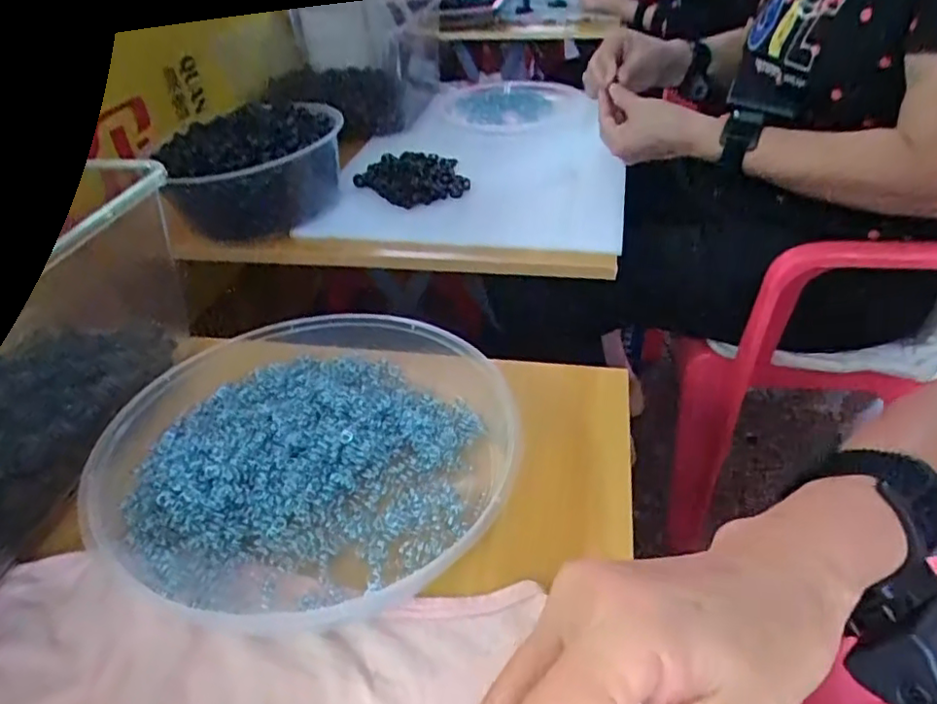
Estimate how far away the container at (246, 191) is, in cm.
75.3
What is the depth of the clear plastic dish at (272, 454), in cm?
37.1
